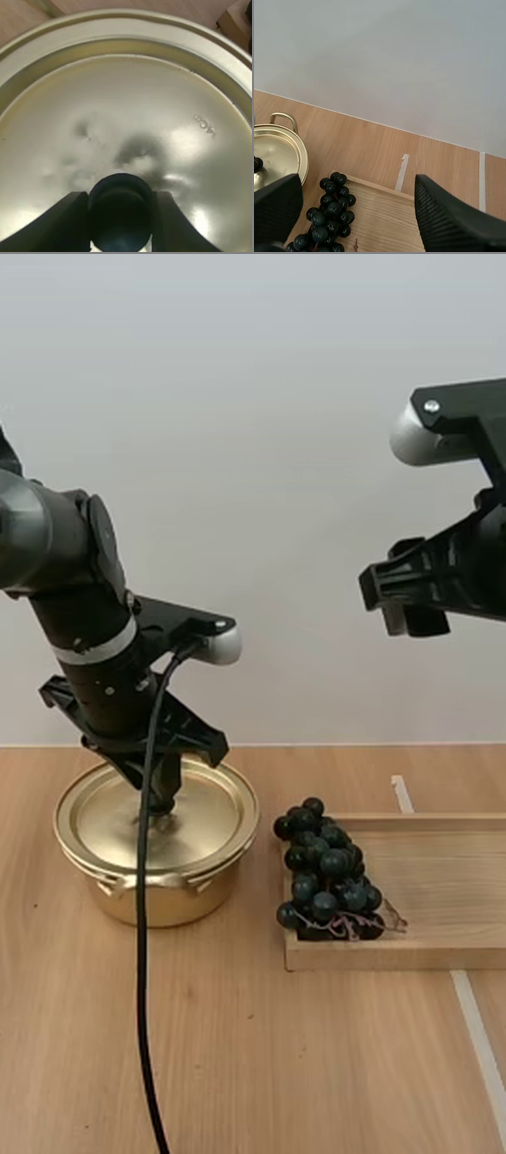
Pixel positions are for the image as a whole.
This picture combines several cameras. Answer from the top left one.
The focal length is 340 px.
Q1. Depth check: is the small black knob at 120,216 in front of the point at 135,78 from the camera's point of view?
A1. Yes

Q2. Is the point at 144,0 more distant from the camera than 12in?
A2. No

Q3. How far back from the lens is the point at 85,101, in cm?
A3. 15.0cm

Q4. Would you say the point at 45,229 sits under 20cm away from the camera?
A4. Yes

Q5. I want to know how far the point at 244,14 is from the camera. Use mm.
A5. 190mm

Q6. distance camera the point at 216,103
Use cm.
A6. 14.7cm

